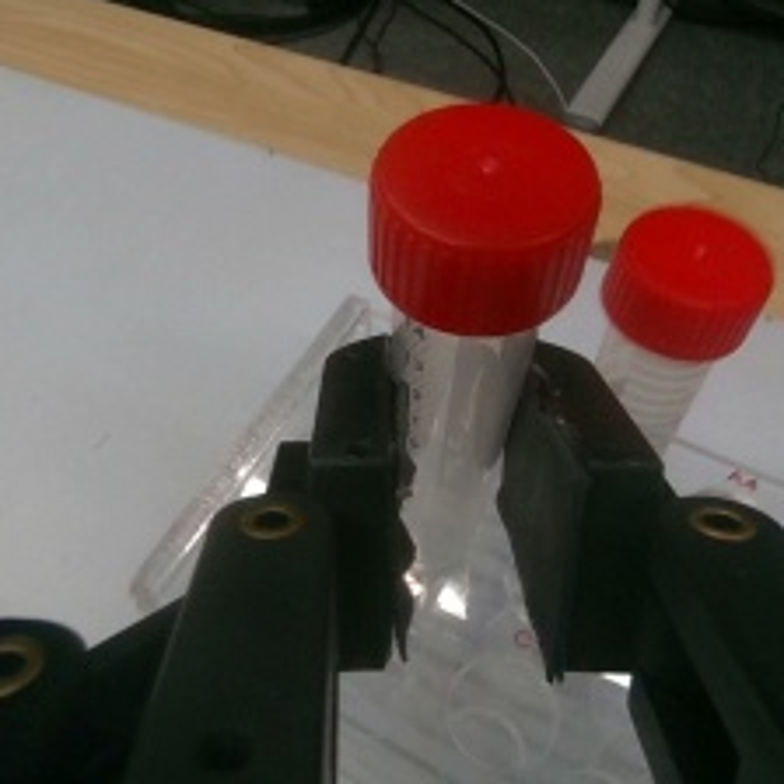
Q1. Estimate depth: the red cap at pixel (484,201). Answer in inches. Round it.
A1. The camera is 2 in from the red cap at pixel (484,201).

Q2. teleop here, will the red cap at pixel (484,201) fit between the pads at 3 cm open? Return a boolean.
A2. True

